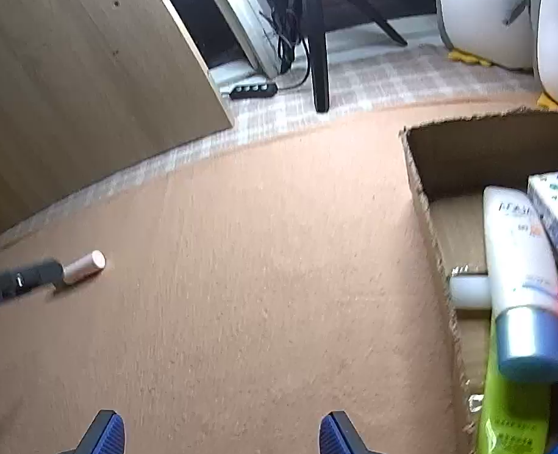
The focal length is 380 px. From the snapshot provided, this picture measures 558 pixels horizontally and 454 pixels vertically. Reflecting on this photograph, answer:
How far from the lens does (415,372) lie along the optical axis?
206 mm

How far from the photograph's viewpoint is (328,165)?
0.349 meters

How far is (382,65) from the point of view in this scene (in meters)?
0.448

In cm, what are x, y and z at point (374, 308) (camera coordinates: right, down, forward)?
(6.5, 5.2, 24.3)

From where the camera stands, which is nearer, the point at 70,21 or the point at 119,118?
the point at 70,21

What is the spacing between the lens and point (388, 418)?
193 mm

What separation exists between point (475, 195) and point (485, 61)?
24.5cm

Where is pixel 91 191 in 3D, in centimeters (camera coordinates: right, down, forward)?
(-26.7, -6.2, 50.2)

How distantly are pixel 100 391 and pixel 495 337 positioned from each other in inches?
11.94

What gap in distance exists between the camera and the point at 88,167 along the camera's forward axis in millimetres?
498

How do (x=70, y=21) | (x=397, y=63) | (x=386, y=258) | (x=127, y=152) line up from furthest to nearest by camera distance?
(x=127, y=152) > (x=397, y=63) > (x=70, y=21) > (x=386, y=258)

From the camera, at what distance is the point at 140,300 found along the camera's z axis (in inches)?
12.68

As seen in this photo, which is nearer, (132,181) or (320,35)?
(320,35)

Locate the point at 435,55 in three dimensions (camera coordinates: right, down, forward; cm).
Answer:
(20.7, -23.4, 42.9)

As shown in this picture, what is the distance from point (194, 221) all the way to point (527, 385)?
0.311 meters

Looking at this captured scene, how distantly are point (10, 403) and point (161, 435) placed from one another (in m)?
0.223

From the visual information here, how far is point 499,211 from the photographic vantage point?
0.221 metres

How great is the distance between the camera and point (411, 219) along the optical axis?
27.9 centimetres

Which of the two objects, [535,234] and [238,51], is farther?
[238,51]

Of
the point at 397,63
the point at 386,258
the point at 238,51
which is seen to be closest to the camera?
the point at 386,258

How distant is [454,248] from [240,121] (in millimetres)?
311

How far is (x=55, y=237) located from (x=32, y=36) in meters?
0.289

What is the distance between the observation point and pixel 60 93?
0.422m
